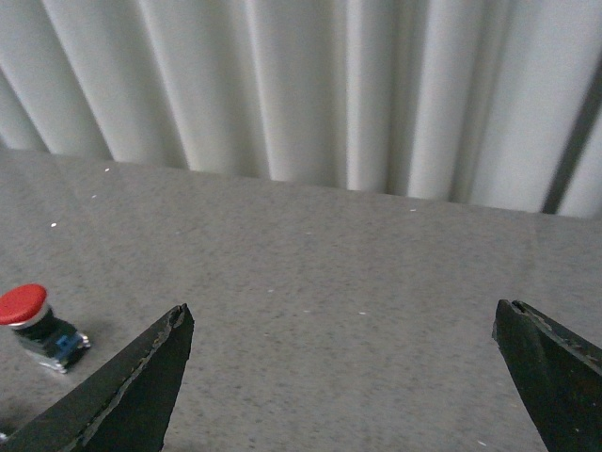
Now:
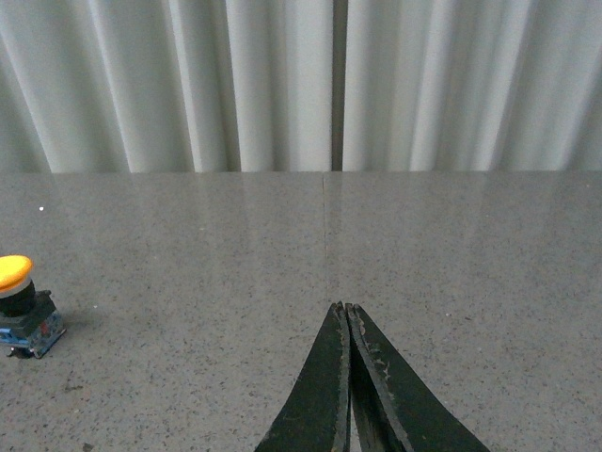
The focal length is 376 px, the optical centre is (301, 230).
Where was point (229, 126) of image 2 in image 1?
[400, 143]
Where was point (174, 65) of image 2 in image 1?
[340, 63]
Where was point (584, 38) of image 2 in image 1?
out of view
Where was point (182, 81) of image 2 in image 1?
[349, 87]
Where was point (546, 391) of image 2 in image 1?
out of view
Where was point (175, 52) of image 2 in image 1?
[345, 47]
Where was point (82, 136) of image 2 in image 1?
[225, 141]
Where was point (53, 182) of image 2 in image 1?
[192, 197]
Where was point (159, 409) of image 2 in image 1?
out of view
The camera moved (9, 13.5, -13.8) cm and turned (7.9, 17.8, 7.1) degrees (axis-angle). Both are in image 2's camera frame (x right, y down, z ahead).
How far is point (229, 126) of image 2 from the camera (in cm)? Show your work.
Same point in image 1: (400, 143)
Lens distortion: small
With the camera's turn undone = (400, 143) rotated by (-7.9, -17.8, -7.1) degrees = (273, 194)
Parallax in y = 194 − 126 = 68 px
Pixels from centre = 194 − 230 = -36 px
Depth = (focal length × move down − pixels from centre × move ahead) ÷ parallax = (376 × 13.5 − (-36) × (-13.8)) ÷ 68 = (5076 − 496.8) ÷ 68 = 4579.2 ÷ 68 = 67.3 cm
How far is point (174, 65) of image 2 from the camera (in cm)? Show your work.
Same point in image 1: (340, 63)
Lens distortion: small
With the camera's turn undone = (340, 63) rotated by (-7.9, -17.8, -7.1) degrees = (206, 123)
Parallax in y = 123 − 65 = 58 px
Pixels from centre = 123 − 230 = -107 px
Depth = (focal length × move down − pixels from centre × move ahead) ÷ parallax = (376 × 13.5 − (-107) × (-13.8)) ÷ 58 = (5076 − 1476.6) ÷ 58 = 3599.4 ÷ 58 = 62.1 cm
